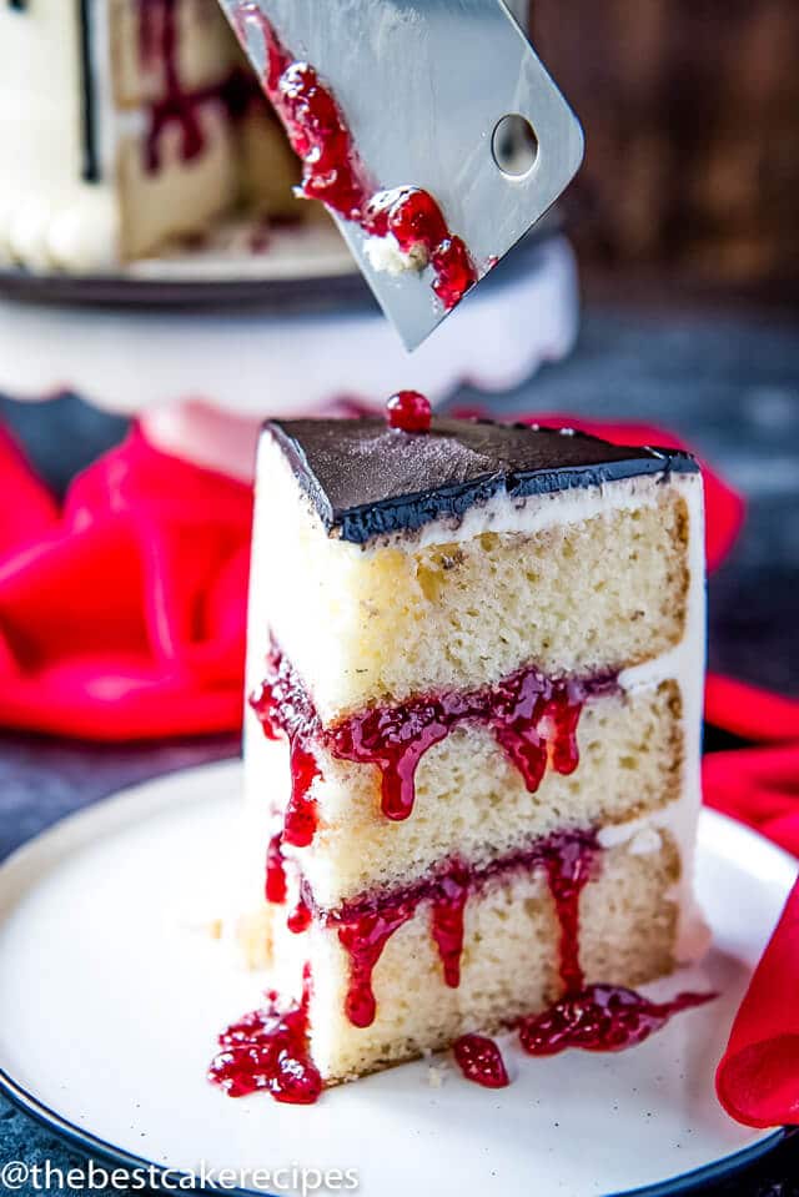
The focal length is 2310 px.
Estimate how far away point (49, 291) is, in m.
0.623
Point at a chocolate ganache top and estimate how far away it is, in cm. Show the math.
Position in the image: (445, 468)
Endpoints: (295, 472), (692, 457)
Apparent span = √((692 − 295)² + (472 − 457)²) = 397 px
Physical span ≈ 8.0 cm
Depth = focal length × physical span / apparent span = 2310 × 8.0 / 397 = 46.5 cm
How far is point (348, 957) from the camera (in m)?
0.471
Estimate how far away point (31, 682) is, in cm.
61.9
